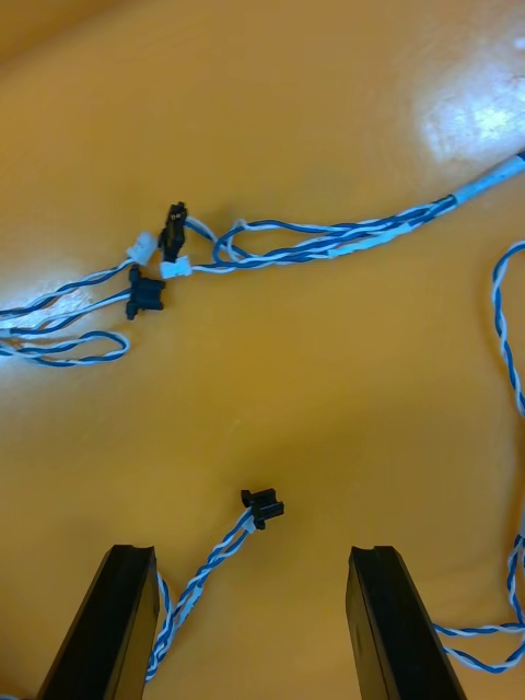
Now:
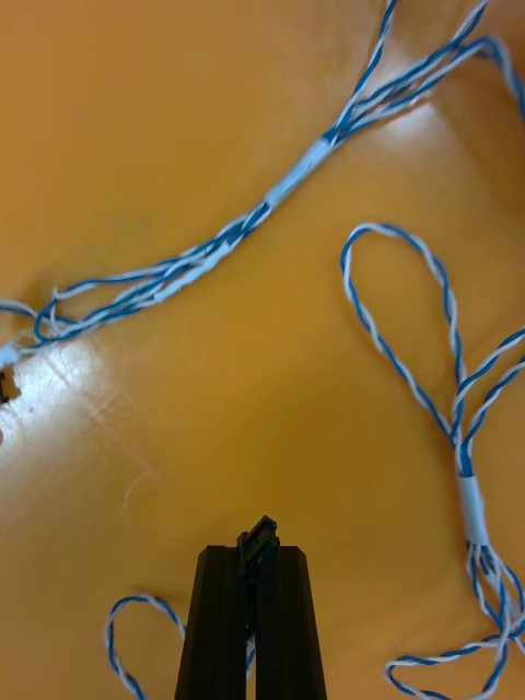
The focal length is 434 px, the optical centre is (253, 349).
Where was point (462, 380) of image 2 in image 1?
out of view
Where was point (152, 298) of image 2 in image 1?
[325, 253]
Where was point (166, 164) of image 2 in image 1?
[373, 140]
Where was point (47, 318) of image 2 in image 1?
[224, 246]
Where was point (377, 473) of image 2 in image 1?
[461, 459]
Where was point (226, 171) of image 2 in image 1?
[424, 161]
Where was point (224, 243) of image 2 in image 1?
[405, 223]
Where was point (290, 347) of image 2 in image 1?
[425, 330]
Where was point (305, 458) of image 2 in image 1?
[405, 430]
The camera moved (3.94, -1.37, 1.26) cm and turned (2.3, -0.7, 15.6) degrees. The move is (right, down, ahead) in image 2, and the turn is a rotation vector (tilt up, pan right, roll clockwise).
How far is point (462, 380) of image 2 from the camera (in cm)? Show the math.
Match in image 1: out of view, so can't triangulate
Depth by eye ≈ 11.1 cm
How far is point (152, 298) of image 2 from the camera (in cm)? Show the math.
Match in image 1: (325, 253)
Lens distortion: small
Without the rotation = (325, 253) rotated by (-2.3, 0.7, -15.6) degrees = (304, 254)
Shift in x = 304 − 152 = 152 px
Pixels from centre = 304 − 253 = 51 px
Depth = (focal length × move right − pixels from centre × move ahead) ÷ shift = (434 × 3.94 − 51 × 1.26) ÷ 152 = (1709.96 − 64.26) ÷ 152 = 1645.7 ÷ 152 = 10.8 cm
